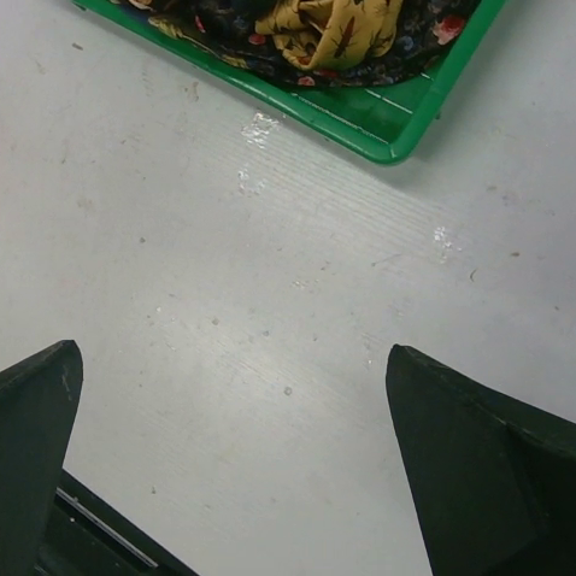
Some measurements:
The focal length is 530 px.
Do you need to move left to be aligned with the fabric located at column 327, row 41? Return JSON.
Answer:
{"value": false}
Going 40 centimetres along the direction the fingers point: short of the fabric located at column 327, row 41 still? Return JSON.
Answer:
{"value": false}
